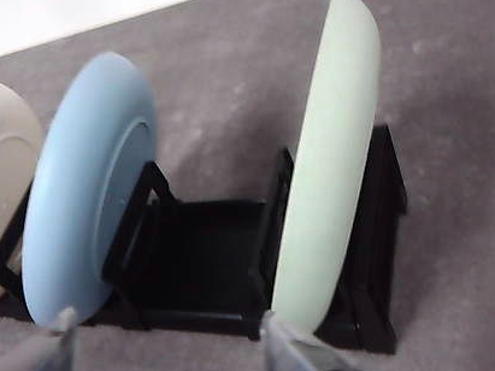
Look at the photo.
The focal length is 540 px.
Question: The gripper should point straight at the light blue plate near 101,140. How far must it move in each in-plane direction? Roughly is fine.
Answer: I'd say 39 mm to the left and 4 mm up.

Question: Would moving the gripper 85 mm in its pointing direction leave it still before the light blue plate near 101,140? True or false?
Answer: True.

